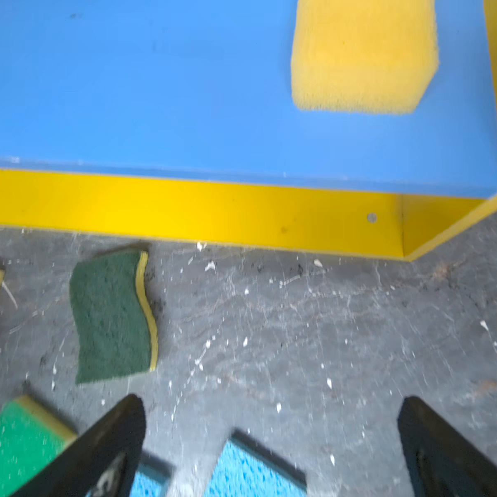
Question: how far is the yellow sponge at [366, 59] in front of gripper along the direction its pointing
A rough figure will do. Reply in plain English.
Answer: Roughly 10 centimetres ahead of the tips.

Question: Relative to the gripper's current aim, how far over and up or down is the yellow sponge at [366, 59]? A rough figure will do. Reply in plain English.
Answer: Needs 4 centimetres to the right and 10 centimetres up to point at the yellow sponge at [366, 59].

